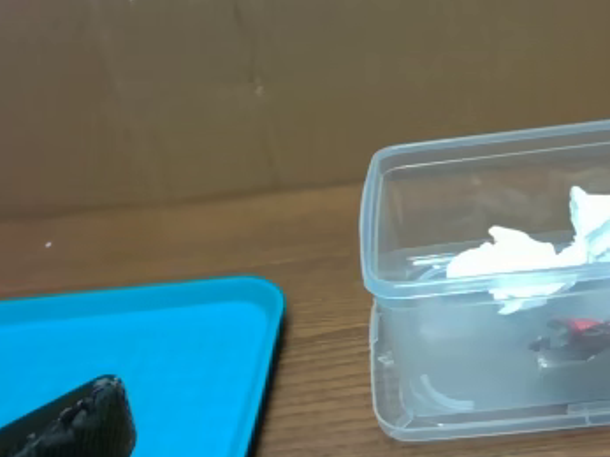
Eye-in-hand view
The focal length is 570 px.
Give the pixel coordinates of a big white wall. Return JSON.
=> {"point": null}
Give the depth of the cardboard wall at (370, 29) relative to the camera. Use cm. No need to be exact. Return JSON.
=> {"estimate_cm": 56}
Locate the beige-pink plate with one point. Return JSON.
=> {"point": null}
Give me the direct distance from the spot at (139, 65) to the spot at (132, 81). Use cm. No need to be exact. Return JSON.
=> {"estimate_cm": 2}
